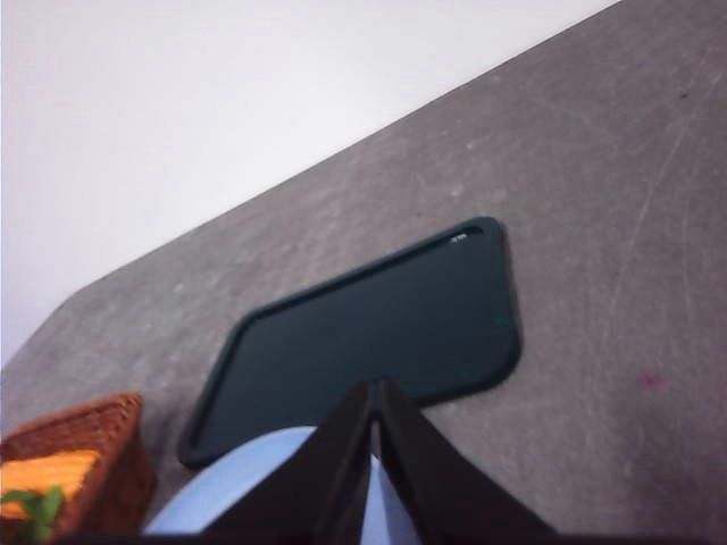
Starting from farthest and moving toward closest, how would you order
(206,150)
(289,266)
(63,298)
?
(63,298) > (206,150) > (289,266)

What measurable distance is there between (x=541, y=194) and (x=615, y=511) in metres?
0.248

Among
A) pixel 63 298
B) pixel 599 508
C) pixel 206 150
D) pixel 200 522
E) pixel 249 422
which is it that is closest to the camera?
pixel 599 508

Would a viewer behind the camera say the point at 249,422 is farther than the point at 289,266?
No

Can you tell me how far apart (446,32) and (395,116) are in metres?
0.127

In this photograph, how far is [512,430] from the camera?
25.6 cm

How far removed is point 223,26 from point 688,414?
0.689 meters

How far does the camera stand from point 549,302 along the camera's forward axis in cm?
30.7

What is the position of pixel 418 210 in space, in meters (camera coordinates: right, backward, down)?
(0.043, -0.483, -0.057)

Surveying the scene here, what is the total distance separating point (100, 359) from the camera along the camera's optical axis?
2.113ft

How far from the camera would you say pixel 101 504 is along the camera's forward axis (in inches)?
12.67

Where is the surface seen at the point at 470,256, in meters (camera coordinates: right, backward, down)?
(0.072, -0.377, -0.011)

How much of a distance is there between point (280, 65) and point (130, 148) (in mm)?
286

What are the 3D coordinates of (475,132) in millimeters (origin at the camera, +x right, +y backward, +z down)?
(109, -551, -149)

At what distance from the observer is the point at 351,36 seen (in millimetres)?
673

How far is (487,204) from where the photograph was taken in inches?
16.77

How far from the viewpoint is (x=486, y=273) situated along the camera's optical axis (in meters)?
0.351

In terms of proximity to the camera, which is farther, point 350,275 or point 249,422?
point 350,275

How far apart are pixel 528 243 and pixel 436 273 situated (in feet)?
0.226

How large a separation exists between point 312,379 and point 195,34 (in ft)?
1.800

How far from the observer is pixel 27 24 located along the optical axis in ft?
2.329

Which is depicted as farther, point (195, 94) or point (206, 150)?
point (206, 150)

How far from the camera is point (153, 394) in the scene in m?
0.493
